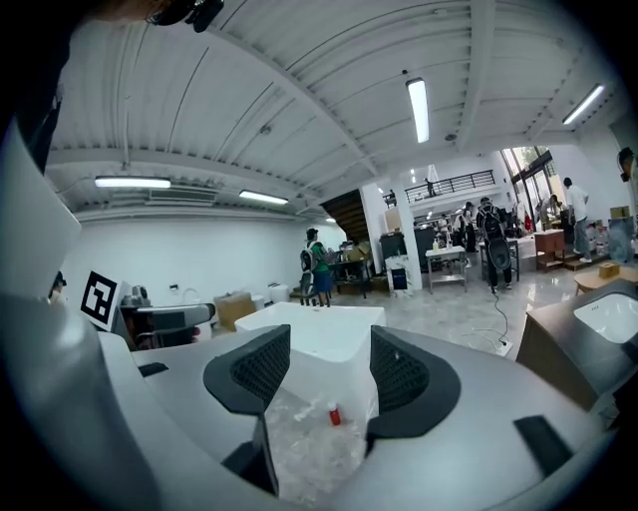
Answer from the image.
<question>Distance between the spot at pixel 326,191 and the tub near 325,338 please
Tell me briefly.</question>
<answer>12.8 ft or so.</answer>
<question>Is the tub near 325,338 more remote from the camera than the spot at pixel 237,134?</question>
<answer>No</answer>
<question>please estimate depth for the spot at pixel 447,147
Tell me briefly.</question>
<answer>Somewhere near 7.6 ft.</answer>
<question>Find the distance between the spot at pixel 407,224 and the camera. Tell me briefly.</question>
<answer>Approximately 9.9 ft.</answer>
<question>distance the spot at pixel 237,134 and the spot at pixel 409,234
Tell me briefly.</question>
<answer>Close to 11.6 ft.</answer>
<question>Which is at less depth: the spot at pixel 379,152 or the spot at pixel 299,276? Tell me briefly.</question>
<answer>The spot at pixel 379,152 sits closer.</answer>
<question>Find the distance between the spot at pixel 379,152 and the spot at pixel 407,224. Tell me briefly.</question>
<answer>They're about 5.2 ft apart.</answer>
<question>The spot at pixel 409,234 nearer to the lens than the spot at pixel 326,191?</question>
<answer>Yes</answer>
